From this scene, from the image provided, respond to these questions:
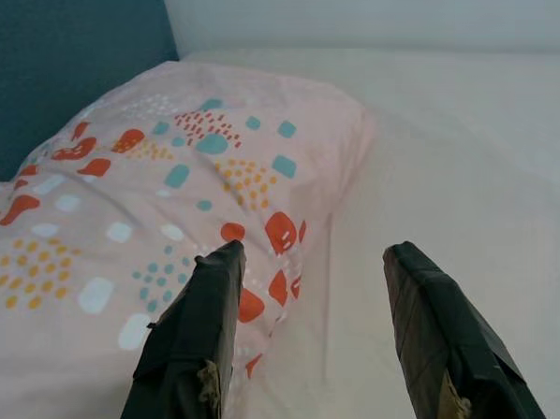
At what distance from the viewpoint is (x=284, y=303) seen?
340 millimetres

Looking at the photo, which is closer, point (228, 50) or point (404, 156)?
point (404, 156)

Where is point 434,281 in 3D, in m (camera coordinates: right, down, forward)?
(0.033, 0.016, 0.082)

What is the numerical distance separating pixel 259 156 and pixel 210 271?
28.8cm

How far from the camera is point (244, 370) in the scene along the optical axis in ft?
0.979

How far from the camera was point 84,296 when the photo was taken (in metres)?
0.253

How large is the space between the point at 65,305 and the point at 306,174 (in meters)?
0.235

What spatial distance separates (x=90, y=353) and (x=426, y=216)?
0.373 m

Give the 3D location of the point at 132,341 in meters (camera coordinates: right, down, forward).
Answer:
(-0.093, 0.084, 0.239)

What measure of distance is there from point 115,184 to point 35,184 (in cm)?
8.2

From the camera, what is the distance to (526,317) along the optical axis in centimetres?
35.9

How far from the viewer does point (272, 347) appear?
355 millimetres

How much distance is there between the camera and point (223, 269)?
3.32 inches

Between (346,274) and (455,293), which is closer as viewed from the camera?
(455,293)

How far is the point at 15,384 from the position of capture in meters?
0.218

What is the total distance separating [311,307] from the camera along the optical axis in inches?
15.11

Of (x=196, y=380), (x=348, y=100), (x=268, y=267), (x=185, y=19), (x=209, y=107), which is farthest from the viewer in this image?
(x=185, y=19)

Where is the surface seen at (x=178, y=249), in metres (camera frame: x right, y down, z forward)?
(-0.076, 0.030, 0.287)

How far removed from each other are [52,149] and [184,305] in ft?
1.302

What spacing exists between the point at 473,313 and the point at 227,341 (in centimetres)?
4.9

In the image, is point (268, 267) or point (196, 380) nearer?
point (196, 380)

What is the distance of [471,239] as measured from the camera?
0.426m

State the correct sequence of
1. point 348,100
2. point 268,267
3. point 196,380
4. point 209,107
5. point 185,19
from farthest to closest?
point 185,19
point 348,100
point 209,107
point 268,267
point 196,380
